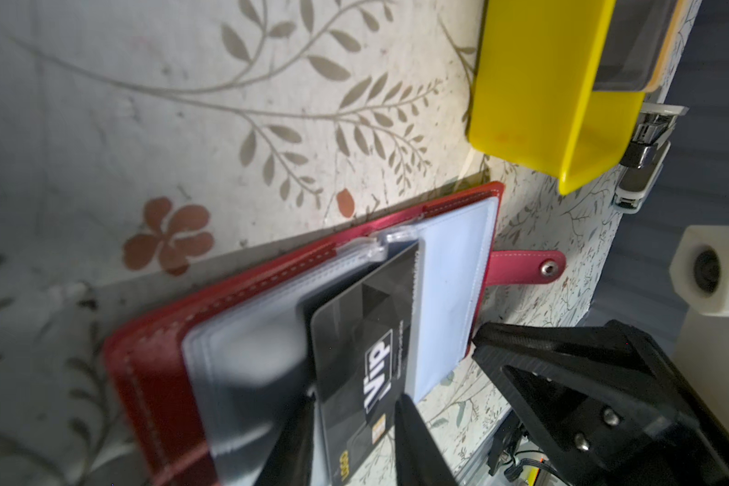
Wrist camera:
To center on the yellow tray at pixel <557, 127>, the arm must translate right.
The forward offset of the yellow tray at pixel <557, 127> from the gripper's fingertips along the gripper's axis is 1.4 inches.
